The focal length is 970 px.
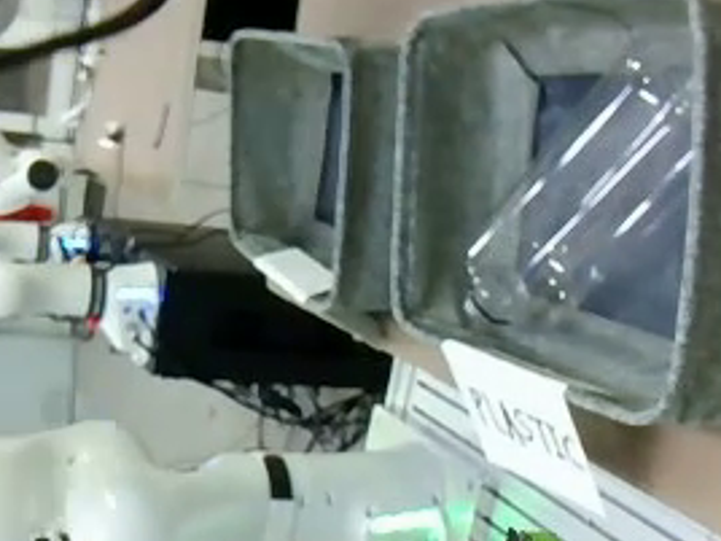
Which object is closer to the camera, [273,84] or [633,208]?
[633,208]

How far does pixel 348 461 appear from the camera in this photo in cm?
100.9

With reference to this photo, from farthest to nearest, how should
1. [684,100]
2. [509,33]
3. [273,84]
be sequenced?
[273,84] → [509,33] → [684,100]

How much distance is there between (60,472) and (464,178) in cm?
46.1

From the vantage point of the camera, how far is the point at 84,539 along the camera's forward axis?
858 millimetres

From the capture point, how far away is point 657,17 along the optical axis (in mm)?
529

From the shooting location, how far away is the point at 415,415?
109.5cm

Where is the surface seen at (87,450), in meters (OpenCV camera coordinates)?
(-0.254, 0.168, 0.883)

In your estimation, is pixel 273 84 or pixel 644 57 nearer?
pixel 644 57

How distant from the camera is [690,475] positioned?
54.6cm

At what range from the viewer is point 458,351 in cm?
63.2

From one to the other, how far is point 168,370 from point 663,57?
1533 mm

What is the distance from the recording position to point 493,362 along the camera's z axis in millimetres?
595

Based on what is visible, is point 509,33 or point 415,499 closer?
point 509,33

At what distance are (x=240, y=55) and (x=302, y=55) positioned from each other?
6.6 centimetres

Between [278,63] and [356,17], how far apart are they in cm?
9.5

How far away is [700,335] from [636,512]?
11.21 inches

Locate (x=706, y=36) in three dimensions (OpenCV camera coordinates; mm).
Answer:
(164, -109, 434)

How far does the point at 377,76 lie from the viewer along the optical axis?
762 mm

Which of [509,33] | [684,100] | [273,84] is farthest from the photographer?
[273,84]

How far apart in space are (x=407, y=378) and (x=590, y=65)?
556mm

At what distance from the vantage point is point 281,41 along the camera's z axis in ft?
2.88

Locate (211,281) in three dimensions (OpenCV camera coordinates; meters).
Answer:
(-0.296, 0.021, 1.945)
